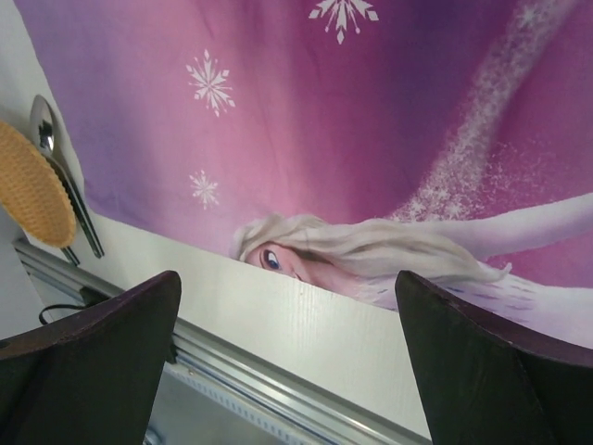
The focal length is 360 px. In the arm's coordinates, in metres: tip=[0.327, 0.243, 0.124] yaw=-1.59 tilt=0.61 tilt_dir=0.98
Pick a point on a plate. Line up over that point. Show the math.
Plate: pixel (32, 185)
Where the gripper would land: (374, 182)
Offset right in the image ≈ -0.425 m
Offset up in the image ≈ -0.103 m
Image right, in the arm's axes = (cos(yaw), sin(yaw)) = (cos(-1.59), sin(-1.59)) = (-0.019, -1.000)
Image up, in the arm's axes = (-sin(yaw), cos(yaw)) = (1.000, -0.019)
Move = offset right × image right + offset up × image up = -0.425 × (-0.019, -1.000) + (-0.103) × (1.000, -0.019) = (-0.095, 0.427) m
New position = tip + move = (0.327, 0.243) + (-0.095, 0.427) = (0.232, 0.670) m
Length of the move = √((-0.095)² + 0.427²) = 0.437 m
Lined up to begin with (within 0.02 m)? 0.437 ≥ 0.02, so no
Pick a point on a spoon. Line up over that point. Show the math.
Spoon: pixel (46, 130)
Where the gripper would land: (374, 182)
Offset right in the image ≈ -0.370 m
Offset up in the image ≈ -0.027 m (measured in the arm's xy plane; from this camera angle, the point appears above the landing spot)
Image right, in the arm's axes = (cos(yaw), sin(yaw)) = (cos(-1.59), sin(-1.59)) = (-0.019, -1.000)
Image up, in the arm's axes = (-sin(yaw), cos(yaw)) = (1.000, -0.019)
Move = offset right × image right + offset up × image up = -0.370 × (-0.019, -1.000) + (-0.027) × (1.000, -0.019) = (-0.020, 0.371) m
New position = tip + move = (0.327, 0.243) + (-0.020, 0.371) = (0.307, 0.614) m
Length of the move = √((-0.020)² + 0.371²) = 0.372 m
Lined up to begin with (within 0.02 m)? 0.372 ≥ 0.02, so no
